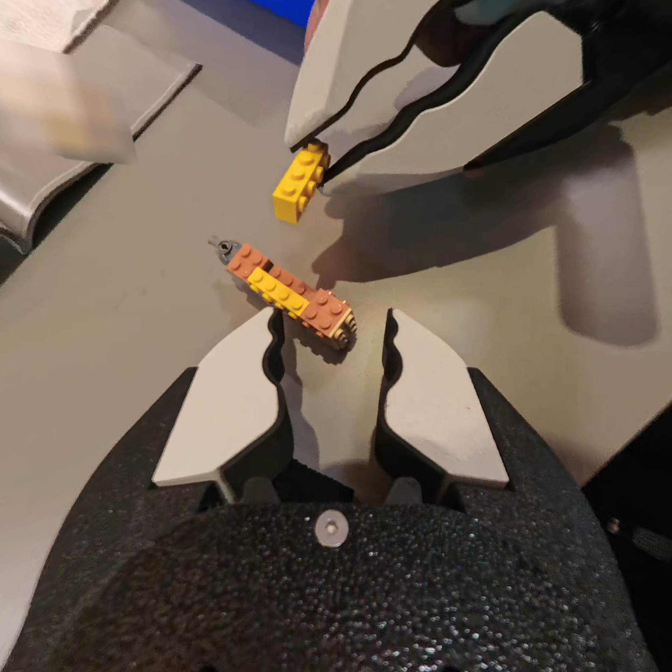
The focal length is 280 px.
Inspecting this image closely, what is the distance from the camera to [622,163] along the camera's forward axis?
0.15m

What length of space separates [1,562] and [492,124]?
303 mm

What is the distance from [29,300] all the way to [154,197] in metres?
0.11

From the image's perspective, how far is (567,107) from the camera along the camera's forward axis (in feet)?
0.32

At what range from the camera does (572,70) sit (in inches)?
3.56

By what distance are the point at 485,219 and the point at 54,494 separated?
0.28 meters

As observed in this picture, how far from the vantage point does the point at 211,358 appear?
93 millimetres

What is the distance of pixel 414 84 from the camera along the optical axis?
190 mm

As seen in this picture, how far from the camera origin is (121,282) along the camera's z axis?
0.599 ft

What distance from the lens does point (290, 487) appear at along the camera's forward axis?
0.14 m

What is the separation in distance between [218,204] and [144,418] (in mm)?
161

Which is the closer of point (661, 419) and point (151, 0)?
point (661, 419)

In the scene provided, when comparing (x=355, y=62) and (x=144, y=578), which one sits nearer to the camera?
(x=144, y=578)

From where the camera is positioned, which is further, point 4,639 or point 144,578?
point 4,639

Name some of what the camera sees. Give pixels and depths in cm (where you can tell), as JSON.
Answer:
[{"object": "blue bin", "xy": [287, 11], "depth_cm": 21.6}, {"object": "grey table", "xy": [109, 327], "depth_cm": 17.5}, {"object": "grey mat", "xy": [124, 93]}]

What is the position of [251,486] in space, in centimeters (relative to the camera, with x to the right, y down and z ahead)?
(-1.7, 3.1, 5.8)

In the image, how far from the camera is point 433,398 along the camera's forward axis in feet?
0.26

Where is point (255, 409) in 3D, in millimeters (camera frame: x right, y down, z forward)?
(-22, 20, 75)
